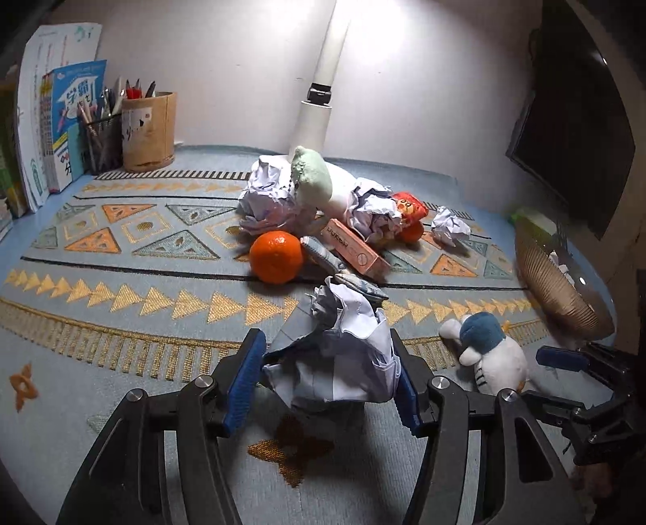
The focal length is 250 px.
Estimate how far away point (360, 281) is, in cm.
16.3
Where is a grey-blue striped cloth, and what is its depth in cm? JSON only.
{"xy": [323, 259], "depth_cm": 18.6}
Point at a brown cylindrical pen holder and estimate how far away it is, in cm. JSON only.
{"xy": [149, 131], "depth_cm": 25.4}
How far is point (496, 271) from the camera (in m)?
0.300
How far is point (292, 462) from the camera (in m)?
0.100
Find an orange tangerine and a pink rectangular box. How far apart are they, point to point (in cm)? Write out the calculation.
Orange tangerine: at (277, 257), depth ~ 17.1 cm
Pink rectangular box: at (357, 246), depth ~ 19.3 cm
Difference across the image ~ 6.0 cm
Depth difference = 19.3 - 17.1 = 2.2 cm
Straight-line distance = sqrt(difference across the image**2 + depth difference**2) = sqrt(6.0**2 + 2.2**2) = 6.4 cm
